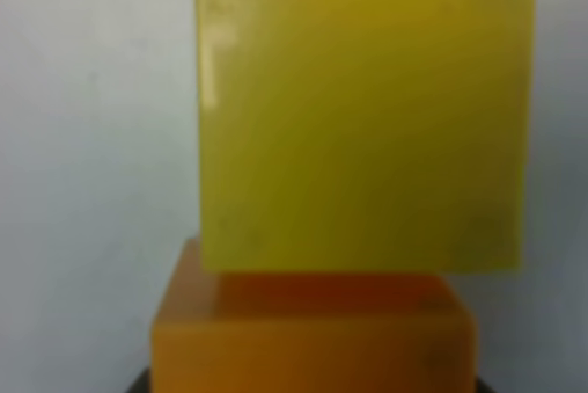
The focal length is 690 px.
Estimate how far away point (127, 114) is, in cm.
12.6
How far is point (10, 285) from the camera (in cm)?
13.1
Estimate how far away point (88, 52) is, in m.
0.124
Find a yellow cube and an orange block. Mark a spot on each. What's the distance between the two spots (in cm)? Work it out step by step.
Yellow cube: at (366, 64), depth ≈ 8.4 cm
Orange block: at (324, 385), depth ≈ 9.1 cm
Offset in the image plane ≈ 4.0 cm
Depth offset = 9.1 − 8.4 = 0.7 cm
Distance = √(offset in the image plane² + depth offset²) = √(4.0² + 0.7²) = 4.1 cm
